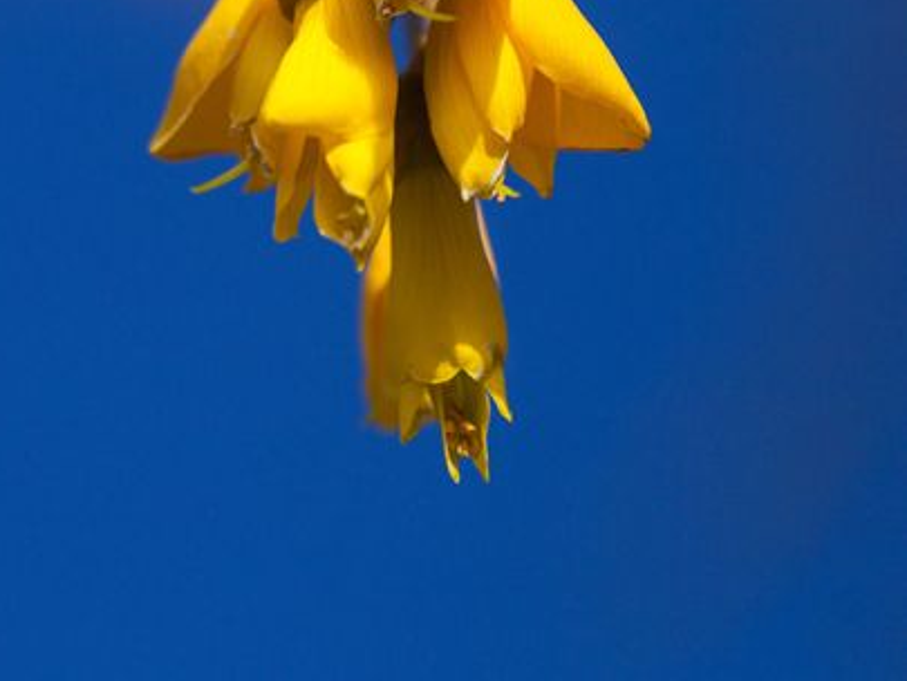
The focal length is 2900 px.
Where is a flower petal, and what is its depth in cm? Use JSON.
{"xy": [216, 54], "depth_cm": 28.9}
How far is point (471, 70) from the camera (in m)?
0.274
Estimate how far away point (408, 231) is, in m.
0.279
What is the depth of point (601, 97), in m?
0.270
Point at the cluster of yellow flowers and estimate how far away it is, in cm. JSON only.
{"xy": [453, 79], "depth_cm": 27.6}
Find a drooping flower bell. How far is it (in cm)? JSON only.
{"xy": [435, 308], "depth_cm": 27.7}
